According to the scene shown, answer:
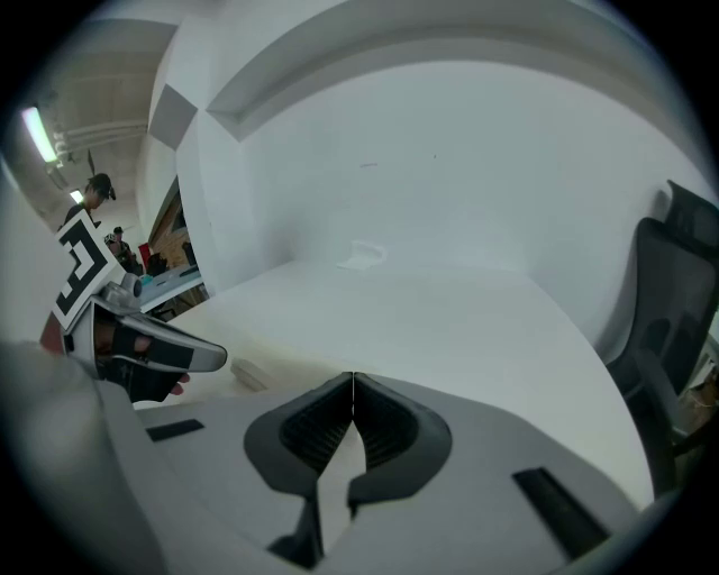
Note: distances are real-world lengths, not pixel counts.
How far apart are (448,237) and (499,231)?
5.22 inches

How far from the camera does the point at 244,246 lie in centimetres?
66.1

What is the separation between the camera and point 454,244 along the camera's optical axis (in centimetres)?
40.7

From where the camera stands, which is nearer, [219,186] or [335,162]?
[335,162]

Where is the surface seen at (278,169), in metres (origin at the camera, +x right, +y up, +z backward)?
(-0.298, 0.435, -0.513)

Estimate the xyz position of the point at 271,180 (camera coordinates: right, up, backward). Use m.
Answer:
(-0.337, 0.412, -0.543)

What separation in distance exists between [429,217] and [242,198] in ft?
2.463

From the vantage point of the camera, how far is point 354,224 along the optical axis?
0.498 meters

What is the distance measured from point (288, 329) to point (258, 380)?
0.335 feet

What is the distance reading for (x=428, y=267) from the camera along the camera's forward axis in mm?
441

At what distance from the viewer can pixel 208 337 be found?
24.1 cm

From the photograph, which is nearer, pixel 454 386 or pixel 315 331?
pixel 454 386

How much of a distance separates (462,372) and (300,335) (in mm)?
220

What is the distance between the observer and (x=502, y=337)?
7.42 inches

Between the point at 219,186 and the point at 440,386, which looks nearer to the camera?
the point at 440,386

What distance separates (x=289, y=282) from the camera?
1.453 feet

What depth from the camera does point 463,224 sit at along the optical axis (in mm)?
378

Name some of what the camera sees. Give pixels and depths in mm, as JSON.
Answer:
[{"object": "case", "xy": [249, 374], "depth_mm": 169}]
